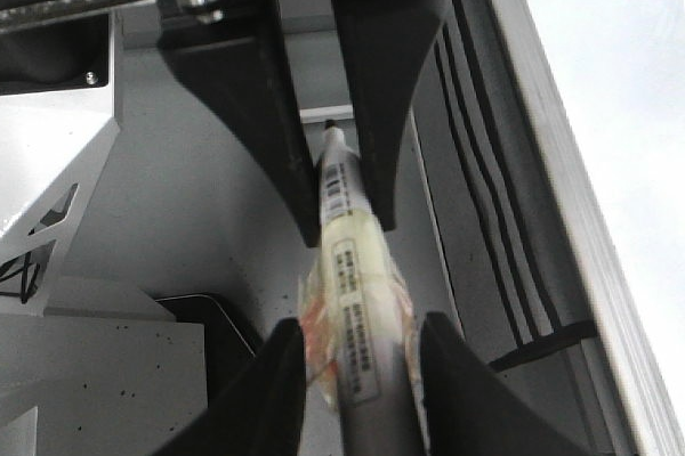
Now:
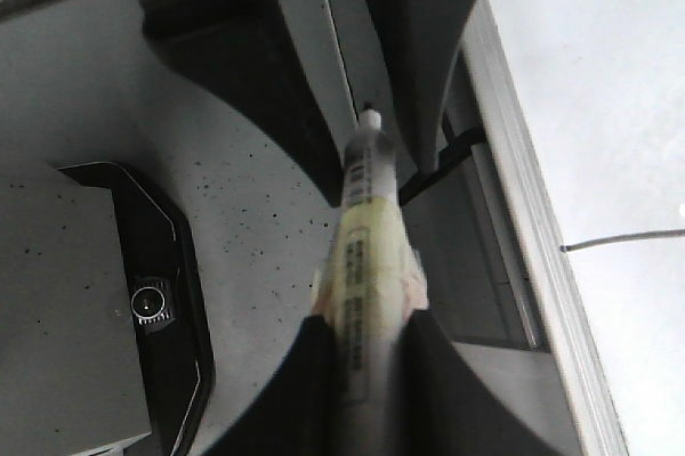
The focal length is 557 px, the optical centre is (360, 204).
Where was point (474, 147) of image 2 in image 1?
[584, 341]
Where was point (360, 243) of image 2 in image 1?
moved
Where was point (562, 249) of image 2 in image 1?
out of view
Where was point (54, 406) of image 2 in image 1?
out of view
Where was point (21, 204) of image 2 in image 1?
[123, 346]
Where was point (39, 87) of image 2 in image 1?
[151, 219]
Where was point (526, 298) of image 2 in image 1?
out of view
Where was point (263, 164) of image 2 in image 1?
hidden
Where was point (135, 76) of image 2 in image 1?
[235, 211]
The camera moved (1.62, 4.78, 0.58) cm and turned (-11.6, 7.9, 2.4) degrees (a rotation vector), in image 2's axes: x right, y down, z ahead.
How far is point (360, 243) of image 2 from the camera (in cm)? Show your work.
Match in image 1: it moved, so can't triangulate
Depth by eye ~ 12.4 cm
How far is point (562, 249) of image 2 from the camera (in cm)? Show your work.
Match in image 1: out of view, so can't triangulate
Depth by eye ~ 27.3 cm
